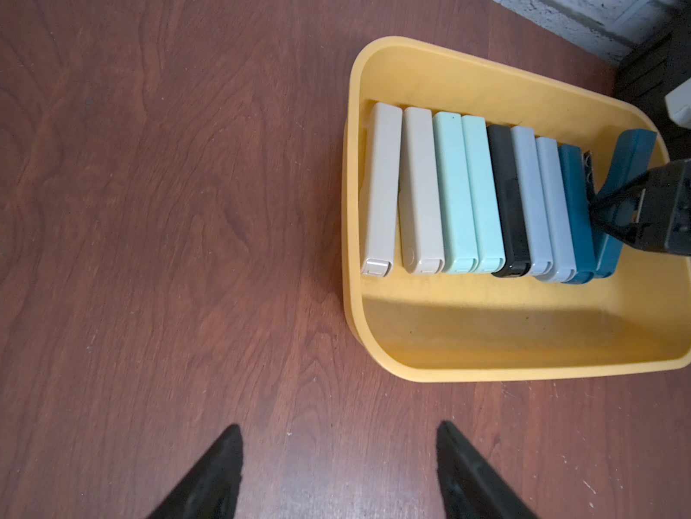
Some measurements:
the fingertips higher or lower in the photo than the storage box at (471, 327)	lower
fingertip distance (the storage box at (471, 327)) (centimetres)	22.4
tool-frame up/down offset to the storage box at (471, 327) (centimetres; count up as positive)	-9.2
